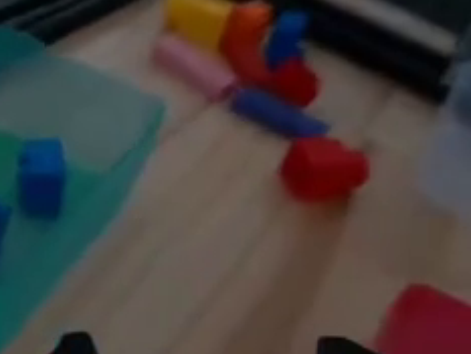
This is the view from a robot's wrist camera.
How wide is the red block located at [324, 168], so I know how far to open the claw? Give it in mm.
42
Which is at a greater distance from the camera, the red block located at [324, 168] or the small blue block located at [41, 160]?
red block
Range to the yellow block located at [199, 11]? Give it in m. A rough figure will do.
0.57
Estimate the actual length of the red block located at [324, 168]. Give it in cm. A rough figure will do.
6
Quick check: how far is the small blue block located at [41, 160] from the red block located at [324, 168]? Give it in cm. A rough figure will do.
19
